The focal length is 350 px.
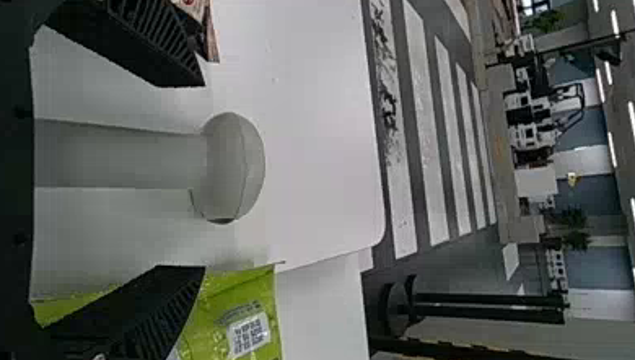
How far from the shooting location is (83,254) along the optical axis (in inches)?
7.88

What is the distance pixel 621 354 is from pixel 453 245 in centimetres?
169.5

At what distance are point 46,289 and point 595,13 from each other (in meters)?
13.836

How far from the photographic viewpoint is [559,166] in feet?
40.838

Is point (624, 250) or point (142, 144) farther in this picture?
point (624, 250)

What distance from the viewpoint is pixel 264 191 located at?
0.317m

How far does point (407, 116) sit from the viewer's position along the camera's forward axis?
9.342ft

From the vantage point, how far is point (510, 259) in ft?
20.593

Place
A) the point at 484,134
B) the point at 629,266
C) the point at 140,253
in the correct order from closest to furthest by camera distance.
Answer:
the point at 140,253
the point at 484,134
the point at 629,266

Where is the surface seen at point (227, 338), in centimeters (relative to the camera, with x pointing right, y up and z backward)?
(-5.5, -9.6, -21.9)

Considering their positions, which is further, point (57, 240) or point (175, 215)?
point (175, 215)

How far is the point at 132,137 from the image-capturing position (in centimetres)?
19.6

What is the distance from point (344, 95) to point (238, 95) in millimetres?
183

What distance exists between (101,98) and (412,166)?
2723mm

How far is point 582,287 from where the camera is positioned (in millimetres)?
11850

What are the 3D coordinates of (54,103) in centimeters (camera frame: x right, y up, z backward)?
(-14.3, 4.2, -19.5)

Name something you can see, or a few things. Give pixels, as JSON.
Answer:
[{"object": "scanner", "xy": [230, 168]}]

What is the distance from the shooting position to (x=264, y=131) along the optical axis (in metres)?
0.327
